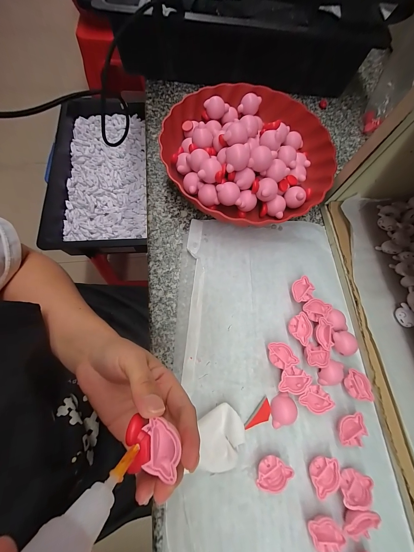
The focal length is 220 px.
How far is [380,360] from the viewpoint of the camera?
0.813 ft

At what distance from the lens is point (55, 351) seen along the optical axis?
21.5 centimetres

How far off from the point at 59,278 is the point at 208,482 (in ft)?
0.918

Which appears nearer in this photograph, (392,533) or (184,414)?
(184,414)

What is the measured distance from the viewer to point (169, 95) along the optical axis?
396 millimetres

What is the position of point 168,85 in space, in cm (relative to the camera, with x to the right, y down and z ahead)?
(-7.1, -35.1, 39.8)

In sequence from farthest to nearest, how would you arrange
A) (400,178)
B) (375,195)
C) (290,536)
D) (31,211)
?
1. (31,211)
2. (375,195)
3. (400,178)
4. (290,536)

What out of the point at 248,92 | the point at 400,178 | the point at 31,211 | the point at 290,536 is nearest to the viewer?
the point at 290,536

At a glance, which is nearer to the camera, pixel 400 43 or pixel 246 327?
pixel 246 327

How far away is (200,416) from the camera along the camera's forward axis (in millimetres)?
229

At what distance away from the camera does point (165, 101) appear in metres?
0.392

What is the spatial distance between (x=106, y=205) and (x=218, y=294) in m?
0.436

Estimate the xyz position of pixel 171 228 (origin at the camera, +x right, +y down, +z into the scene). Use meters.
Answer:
(-0.051, -0.067, 0.306)

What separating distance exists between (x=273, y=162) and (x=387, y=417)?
1.056 ft

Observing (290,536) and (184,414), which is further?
(290,536)

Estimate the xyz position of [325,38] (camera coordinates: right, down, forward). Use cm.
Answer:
(18.5, -37.3, 33.9)

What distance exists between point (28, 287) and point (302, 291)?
32.5cm

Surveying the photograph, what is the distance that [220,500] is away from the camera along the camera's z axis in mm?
212

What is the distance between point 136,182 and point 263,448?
1.992ft

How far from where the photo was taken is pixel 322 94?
418mm

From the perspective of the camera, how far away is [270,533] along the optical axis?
20.8 centimetres

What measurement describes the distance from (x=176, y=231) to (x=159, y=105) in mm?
258

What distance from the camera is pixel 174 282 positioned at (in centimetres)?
28.1
